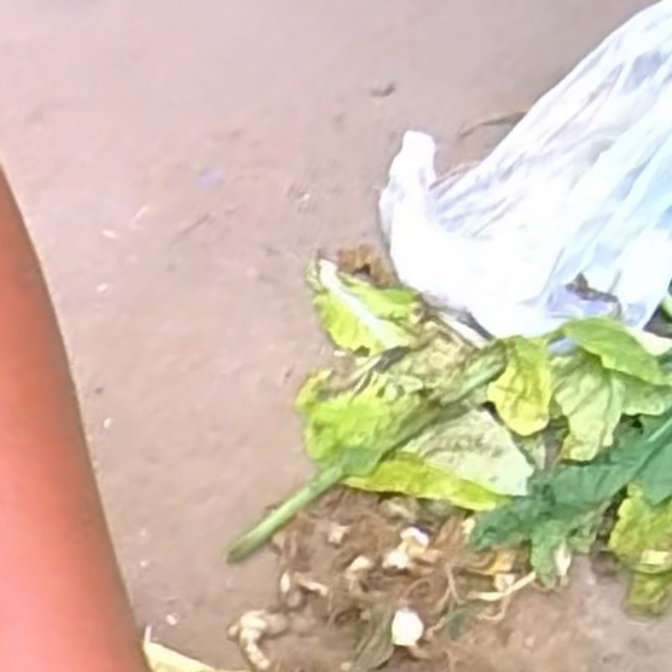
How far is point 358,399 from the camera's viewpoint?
57.9 cm

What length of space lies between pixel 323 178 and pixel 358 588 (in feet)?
1.109

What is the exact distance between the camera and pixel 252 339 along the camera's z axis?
618 millimetres

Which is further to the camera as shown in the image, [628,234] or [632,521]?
[628,234]

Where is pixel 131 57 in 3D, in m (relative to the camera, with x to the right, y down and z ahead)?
(-0.171, -0.233, 0.865)

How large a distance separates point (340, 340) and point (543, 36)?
40.0 cm

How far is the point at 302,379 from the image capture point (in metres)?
0.588

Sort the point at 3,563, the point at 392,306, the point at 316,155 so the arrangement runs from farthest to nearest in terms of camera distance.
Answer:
the point at 316,155
the point at 392,306
the point at 3,563

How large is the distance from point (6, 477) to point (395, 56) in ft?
2.252

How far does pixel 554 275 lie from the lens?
608mm

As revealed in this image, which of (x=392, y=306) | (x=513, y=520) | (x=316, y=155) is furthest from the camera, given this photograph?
(x=316, y=155)

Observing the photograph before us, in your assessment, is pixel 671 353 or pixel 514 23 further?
pixel 514 23

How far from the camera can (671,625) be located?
1.561ft

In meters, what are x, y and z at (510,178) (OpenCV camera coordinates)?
(0.110, -0.099, 0.645)

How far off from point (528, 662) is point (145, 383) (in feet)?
0.890

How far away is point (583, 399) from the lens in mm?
547

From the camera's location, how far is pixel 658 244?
0.601 metres

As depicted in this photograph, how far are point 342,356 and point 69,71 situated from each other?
0.406m

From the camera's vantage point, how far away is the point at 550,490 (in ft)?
1.594

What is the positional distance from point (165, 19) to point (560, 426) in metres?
0.566

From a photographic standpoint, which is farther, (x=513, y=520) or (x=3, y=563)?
(x=513, y=520)

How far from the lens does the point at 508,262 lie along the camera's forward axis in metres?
0.630

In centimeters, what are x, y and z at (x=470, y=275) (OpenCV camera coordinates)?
(8.4, -3.8, 63.6)
